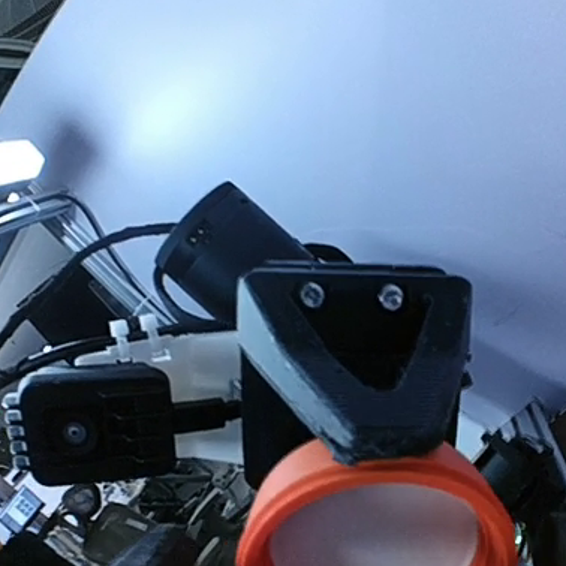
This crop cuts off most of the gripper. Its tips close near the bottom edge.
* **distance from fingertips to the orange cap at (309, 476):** 2.8 centimeters.
